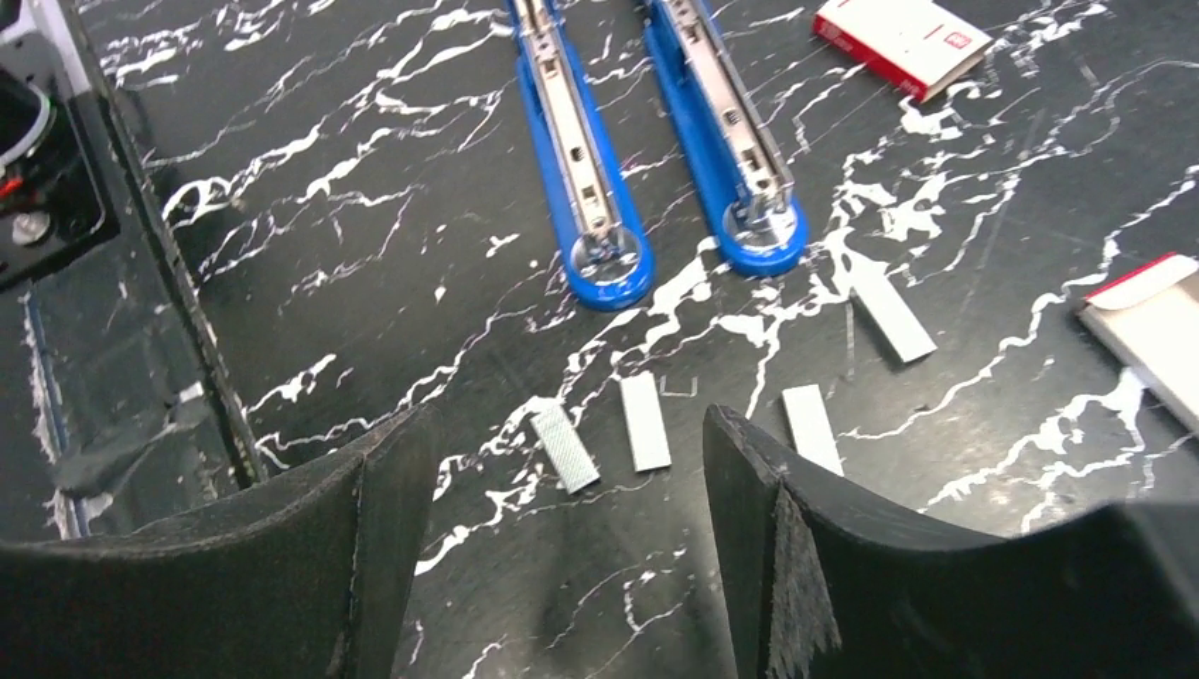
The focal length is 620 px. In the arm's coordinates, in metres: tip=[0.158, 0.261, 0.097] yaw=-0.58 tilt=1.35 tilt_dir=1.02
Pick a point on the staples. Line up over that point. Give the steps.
Staples: pixel (645, 422)
Going straight down, the gripper lands at: (612, 497)
Offset right in the image ≈ 0.014 m
Offset up in the image ≈ 0.025 m
Image right, in the arm's axes = (cos(yaw), sin(yaw)) = (cos(-0.58), sin(-0.58)) = (0.836, -0.548)
Image up, in the arm's axes = (-sin(yaw), cos(yaw)) = (0.548, 0.836)
Move = offset right × image right + offset up × image up = 0.014 × (0.836, -0.548) + 0.025 × (0.548, 0.836) = (0.025, 0.013) m
Target = tip + move = (0.158, 0.261) + (0.025, 0.013) = (0.183, 0.274) m
Length of the move = √(0.025² + 0.013²) = 0.028 m
Lined up already (within 0.02 m)? 0.028 ≥ 0.02, so no
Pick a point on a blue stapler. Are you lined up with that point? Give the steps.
Blue stapler: pixel (580, 156)
Going straight down, the gripper lands at: (612, 497)
Offset right in the image ≈ -0.007 m
Offset up in the image ≈ 0.134 m
Image right, in the arm's axes = (cos(yaw), sin(yaw)) = (cos(-0.58), sin(-0.58)) = (0.836, -0.548)
Image up, in the arm's axes = (-sin(yaw), cos(yaw)) = (0.548, 0.836)
Move = offset right × image right + offset up × image up = -0.007 × (0.836, -0.548) + 0.134 × (0.548, 0.836) = (0.068, 0.116) m
Target = tip + move = (0.158, 0.261) + (0.068, 0.116) = (0.226, 0.377) m
Length of the move = √(0.068² + 0.116²) = 0.134 m
Lined up (within 0.02 m)? 0.134 ≥ 0.02, so no
